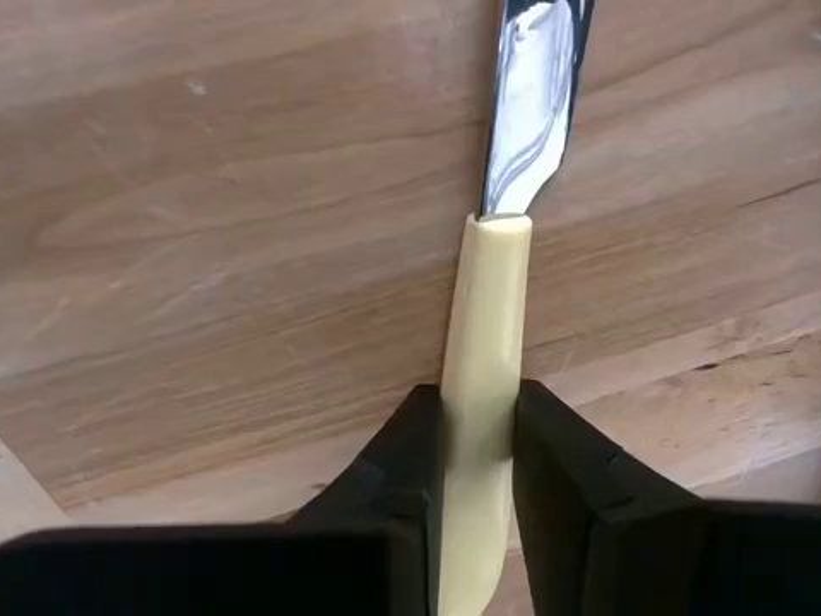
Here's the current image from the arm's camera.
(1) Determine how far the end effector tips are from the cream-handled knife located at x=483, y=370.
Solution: around 24 millimeters
